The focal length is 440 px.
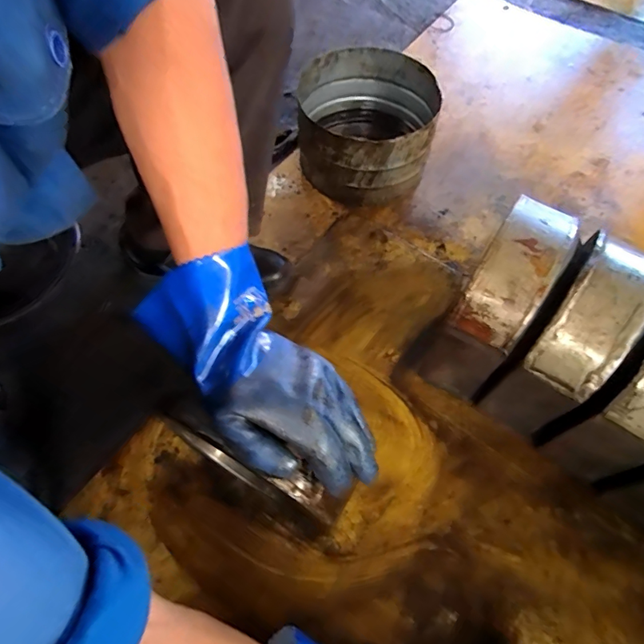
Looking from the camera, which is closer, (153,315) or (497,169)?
(153,315)

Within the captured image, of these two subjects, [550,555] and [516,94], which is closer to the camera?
[550,555]

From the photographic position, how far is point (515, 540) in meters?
0.564

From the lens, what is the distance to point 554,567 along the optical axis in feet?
1.789

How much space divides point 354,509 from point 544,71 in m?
1.118

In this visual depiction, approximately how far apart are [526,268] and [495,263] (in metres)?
0.034

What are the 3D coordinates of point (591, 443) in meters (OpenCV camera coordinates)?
(0.330, 0.149, 0.524)

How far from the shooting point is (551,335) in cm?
47.0

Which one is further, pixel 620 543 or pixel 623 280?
pixel 620 543

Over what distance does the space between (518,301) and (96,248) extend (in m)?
0.702

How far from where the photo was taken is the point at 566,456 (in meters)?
0.582

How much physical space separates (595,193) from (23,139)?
0.951m

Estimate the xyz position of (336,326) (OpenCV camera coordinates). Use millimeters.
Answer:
(23, 9, 716)

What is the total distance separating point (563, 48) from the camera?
1.122 metres

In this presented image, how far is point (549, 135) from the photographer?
96.3 cm

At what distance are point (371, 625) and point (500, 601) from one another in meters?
0.163

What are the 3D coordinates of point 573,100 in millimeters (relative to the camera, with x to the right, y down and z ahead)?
(584, -513, 1012)

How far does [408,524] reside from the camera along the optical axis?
569 millimetres

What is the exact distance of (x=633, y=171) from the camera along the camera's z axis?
89.5 cm

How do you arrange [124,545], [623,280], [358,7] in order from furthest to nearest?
[358,7] → [623,280] → [124,545]

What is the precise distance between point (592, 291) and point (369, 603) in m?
0.445

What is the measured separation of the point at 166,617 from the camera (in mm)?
287

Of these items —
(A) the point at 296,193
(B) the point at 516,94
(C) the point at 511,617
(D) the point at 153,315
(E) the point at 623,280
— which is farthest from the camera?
(B) the point at 516,94
